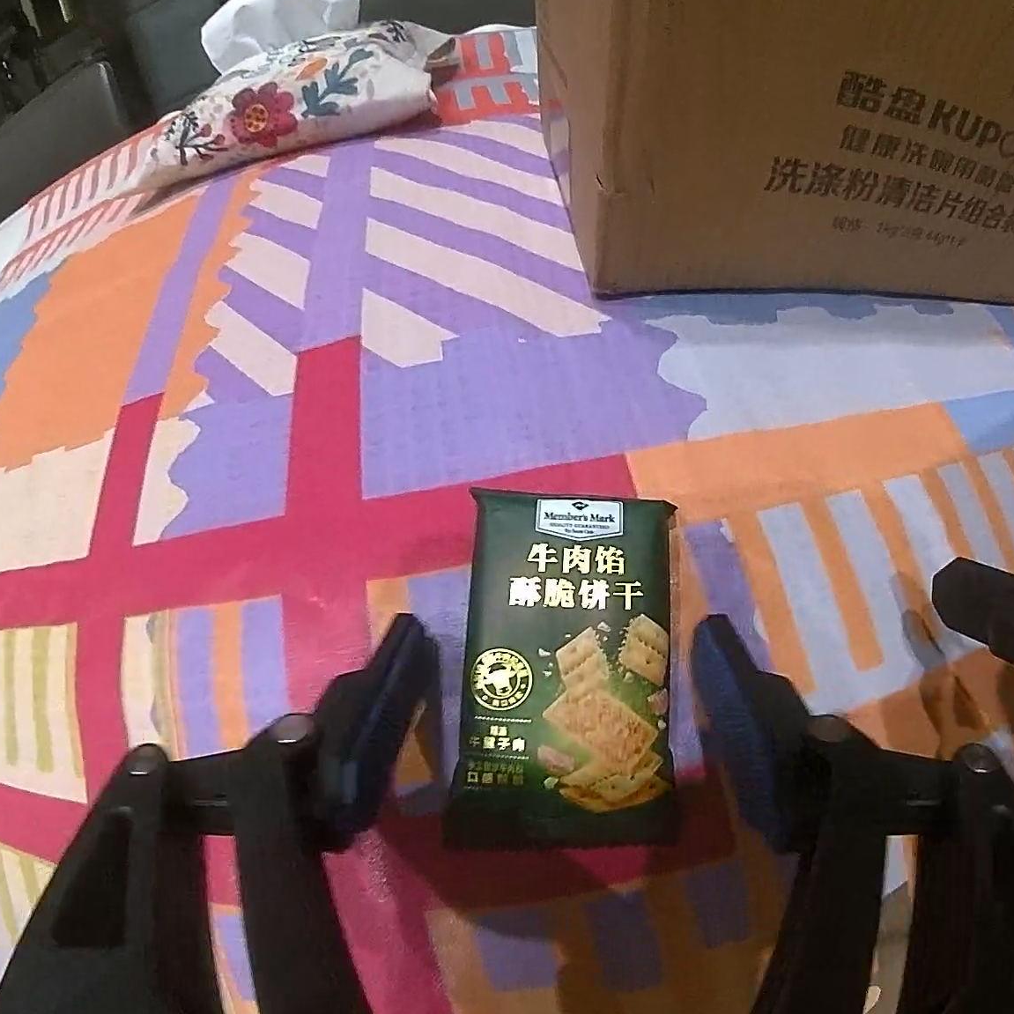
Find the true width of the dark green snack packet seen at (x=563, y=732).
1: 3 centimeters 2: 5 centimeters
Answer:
2
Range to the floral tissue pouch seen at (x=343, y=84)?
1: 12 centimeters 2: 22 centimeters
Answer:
2
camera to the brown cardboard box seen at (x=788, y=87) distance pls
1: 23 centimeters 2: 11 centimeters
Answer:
2
